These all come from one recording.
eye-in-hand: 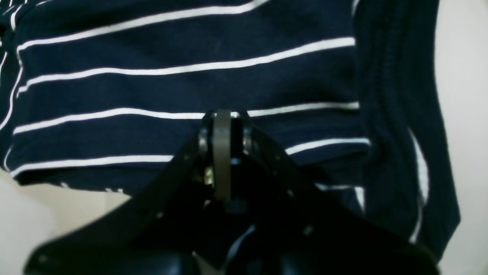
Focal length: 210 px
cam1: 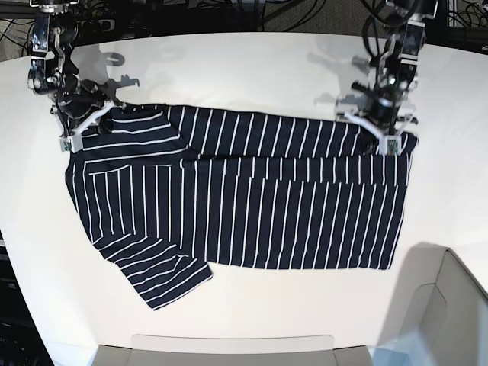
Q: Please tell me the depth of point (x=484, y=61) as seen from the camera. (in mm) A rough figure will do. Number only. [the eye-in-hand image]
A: 98
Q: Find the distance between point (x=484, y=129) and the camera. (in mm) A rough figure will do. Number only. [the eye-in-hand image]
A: 99
